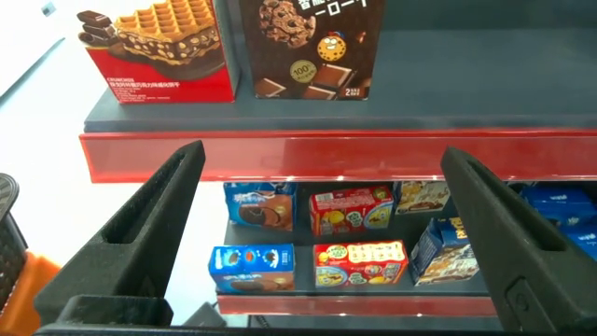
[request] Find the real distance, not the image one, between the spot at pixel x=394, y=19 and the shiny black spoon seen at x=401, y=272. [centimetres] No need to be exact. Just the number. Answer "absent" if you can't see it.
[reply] absent
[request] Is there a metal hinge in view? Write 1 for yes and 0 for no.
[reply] 0
